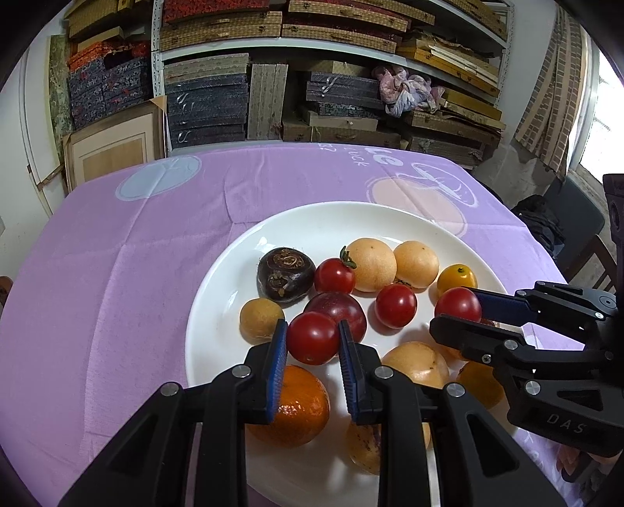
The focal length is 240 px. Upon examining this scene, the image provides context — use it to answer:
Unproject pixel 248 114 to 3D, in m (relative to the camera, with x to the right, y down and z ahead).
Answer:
(-0.302, -0.705, 0.937)

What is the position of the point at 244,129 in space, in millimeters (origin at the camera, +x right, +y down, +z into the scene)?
(-329, -653, 991)

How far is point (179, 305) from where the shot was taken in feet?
0.57

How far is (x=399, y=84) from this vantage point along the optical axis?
851 millimetres

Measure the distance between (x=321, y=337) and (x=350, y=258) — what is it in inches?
2.85

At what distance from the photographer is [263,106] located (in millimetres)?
925

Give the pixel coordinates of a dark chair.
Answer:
(573, 218)

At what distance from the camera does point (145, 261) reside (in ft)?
0.66

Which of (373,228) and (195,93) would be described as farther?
(195,93)

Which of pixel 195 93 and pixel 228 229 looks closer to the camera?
pixel 228 229

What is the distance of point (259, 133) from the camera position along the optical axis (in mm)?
1022

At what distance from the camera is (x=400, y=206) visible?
310 millimetres

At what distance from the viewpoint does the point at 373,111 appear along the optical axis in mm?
990

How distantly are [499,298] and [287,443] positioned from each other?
14.4 centimetres

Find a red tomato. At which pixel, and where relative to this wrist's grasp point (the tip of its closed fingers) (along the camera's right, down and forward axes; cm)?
(312, 337), offset (0.0, -0.1, -2.2)

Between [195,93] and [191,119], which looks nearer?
[195,93]

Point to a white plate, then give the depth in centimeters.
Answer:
(327, 222), 22.1 centimeters

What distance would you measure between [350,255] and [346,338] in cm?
8.9

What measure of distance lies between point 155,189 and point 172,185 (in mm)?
29

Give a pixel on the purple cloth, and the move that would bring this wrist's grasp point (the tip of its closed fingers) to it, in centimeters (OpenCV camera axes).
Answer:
(116, 273), offset (-20.3, -2.6, 5.6)

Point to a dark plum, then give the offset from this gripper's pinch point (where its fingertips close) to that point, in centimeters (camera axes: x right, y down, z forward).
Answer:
[343, 307], offset (1.8, -1.0, 0.4)

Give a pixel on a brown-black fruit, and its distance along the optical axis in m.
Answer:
(284, 273), 0.168 m

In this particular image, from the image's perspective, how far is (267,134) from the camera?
3.400ft
